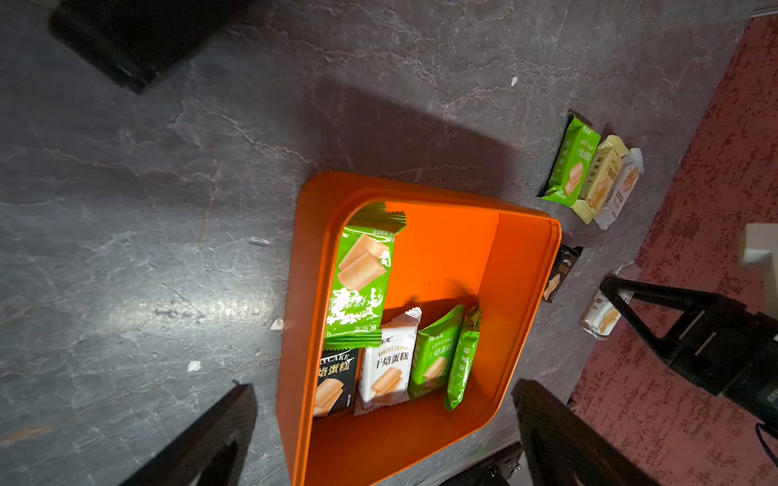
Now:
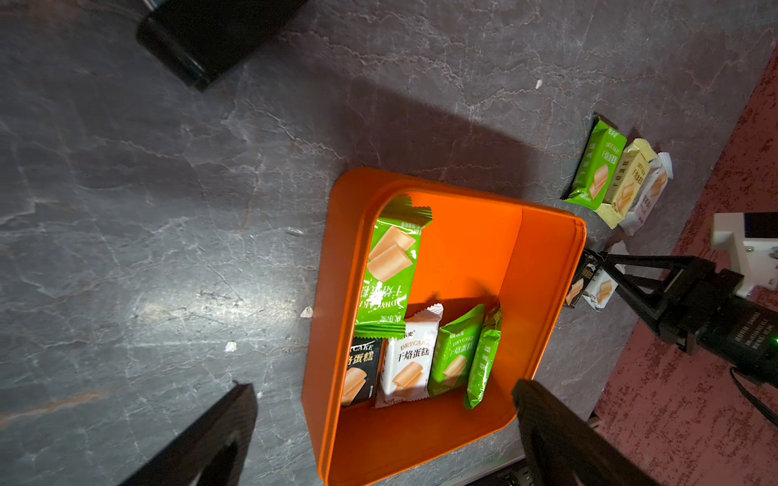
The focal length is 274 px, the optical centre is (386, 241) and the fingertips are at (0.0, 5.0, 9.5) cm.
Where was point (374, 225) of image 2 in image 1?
[343, 235]
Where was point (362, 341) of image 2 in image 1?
[337, 352]
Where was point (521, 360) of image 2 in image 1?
[501, 357]
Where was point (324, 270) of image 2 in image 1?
[294, 280]
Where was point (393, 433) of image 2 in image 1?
[373, 440]
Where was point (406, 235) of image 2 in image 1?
[378, 243]
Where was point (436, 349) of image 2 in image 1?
[415, 352]
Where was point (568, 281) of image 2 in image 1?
[545, 278]
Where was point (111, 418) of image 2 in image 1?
[58, 452]
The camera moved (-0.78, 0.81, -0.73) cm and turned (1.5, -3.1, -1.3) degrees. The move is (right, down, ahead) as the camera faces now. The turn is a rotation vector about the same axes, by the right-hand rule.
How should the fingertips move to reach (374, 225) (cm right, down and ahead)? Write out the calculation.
Match in image 1: (343, 235)
Lens distortion: small
Corrected for the turn = (343, 235) rotated by (-1.5, 3.1, 1.3) degrees = (358, 241)
Parallax in x = 358 - 374 = -16 px
Pixels from centre = 358 - 386 = -28 px
Depth = (focal length × move right - pixels from centre × move ahead) / parallax = (274 × (-0.78) - (-28) × (-0.73)) / (-16) = (-213.72 - 20.44) / (-16) = -234.16 / (-16) = 14.6 cm
Right of the camera = (x - centre x) × depth / focal length = (374 - 386) × 14.6 / 274 = -0.6 cm
Down from the camera = (y - centre y) × depth / focal length = (225 - 241) × 14.6 / 274 = -0.9 cm
Offset = (right, down, depth) - fingertips = (-0.6, -0.9, 14.6) - (0.0, 5.0, 9.5) = (-0.6, -5.9, 5.1) cm
Would closing now pinch that exact spot? no
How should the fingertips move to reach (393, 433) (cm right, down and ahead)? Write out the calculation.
Match in image 1: (373, 440)
Lens distortion: small
Corrected for the turn = (373, 440) rotated by (-1.5, 3.1, 1.3) degrees = (383, 451)
Parallax in y = 451 - 433 = 18 px
Pixels from centre = 451 - 241 = 210 px
Depth = (focal length × move down - pixels from centre × move ahead) / parallax = (274 × 0.81 - 210 × (-0.73)) / 18 = (221.94 - (-153.3)) / 18 = 375.24 / 18 = 20.8 cm
Right of the camera ≈ 0.6 cm
Down from the camera ≈ 13.7 cm
Offset = (right, down, depth) - fingertips = (0.6, 13.7, 20.8) - (0.0, 5.0, 9.5) = (0.6, 8.7, 11.3) cm
Would closing now pinch that exact spot? no
